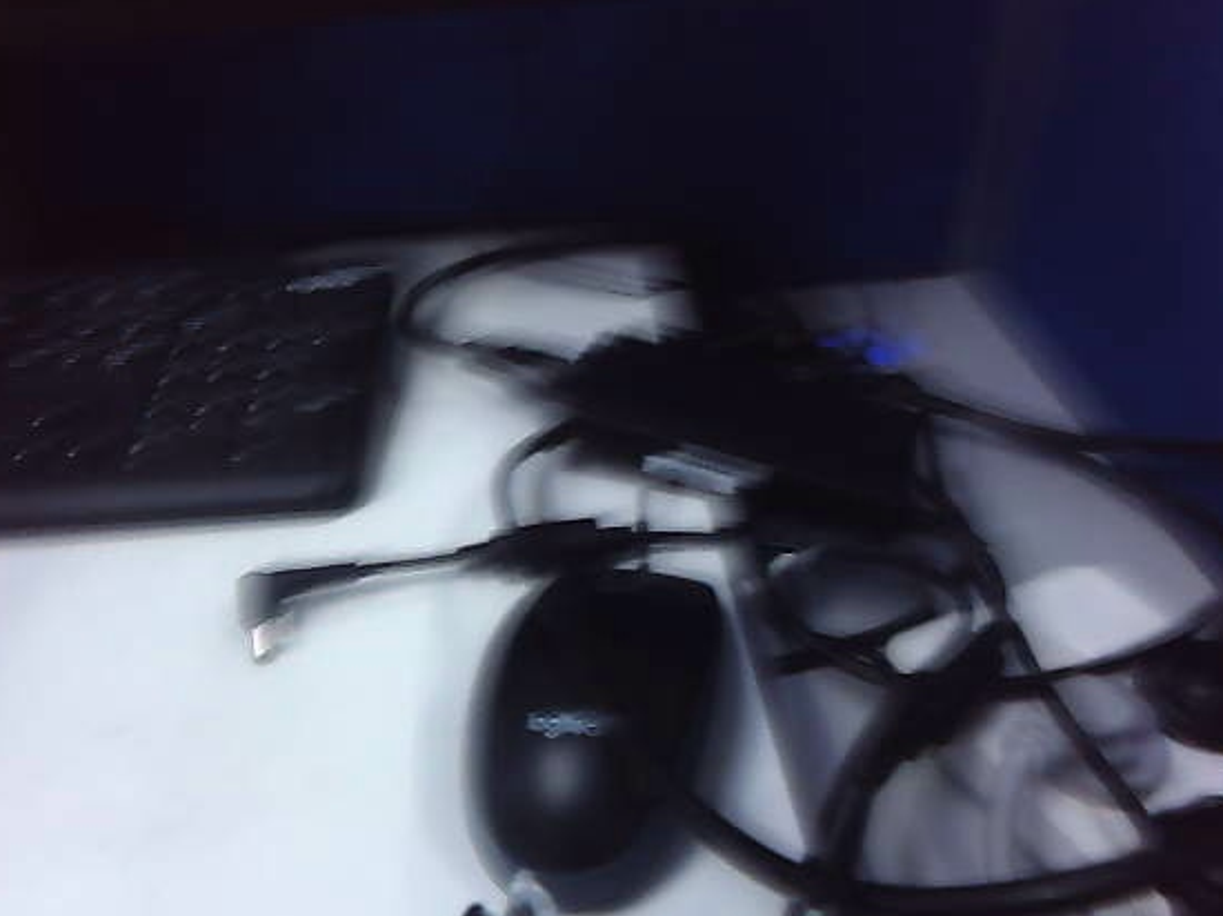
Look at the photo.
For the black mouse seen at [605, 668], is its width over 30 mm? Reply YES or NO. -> YES
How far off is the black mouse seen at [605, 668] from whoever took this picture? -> 252 mm
